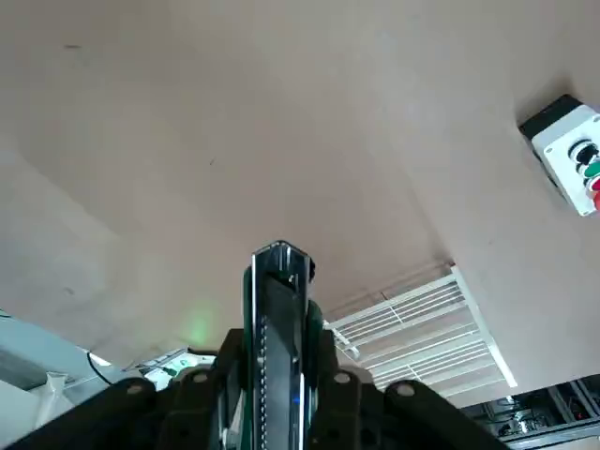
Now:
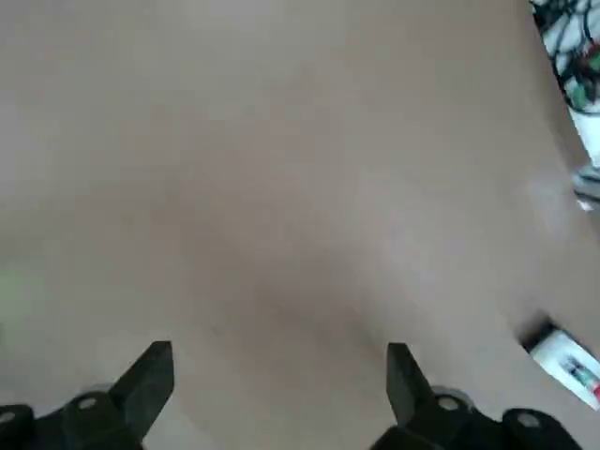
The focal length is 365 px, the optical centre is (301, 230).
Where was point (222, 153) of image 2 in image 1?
out of view
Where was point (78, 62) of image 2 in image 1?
out of view
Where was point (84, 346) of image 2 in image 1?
out of view
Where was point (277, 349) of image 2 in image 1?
[162, 81]
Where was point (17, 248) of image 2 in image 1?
out of view
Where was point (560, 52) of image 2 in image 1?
out of view
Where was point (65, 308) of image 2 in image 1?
out of view
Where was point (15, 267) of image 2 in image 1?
out of view
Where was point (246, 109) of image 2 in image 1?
out of view
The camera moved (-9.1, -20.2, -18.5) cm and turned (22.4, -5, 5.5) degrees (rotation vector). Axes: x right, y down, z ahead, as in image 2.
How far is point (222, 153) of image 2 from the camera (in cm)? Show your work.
Same point in image 1: out of view, so can't triangulate
Depth by eye ~ 55.4 cm
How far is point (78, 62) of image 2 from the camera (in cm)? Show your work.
Same point in image 1: out of view, so can't triangulate
Depth by eye ~ 50.6 cm
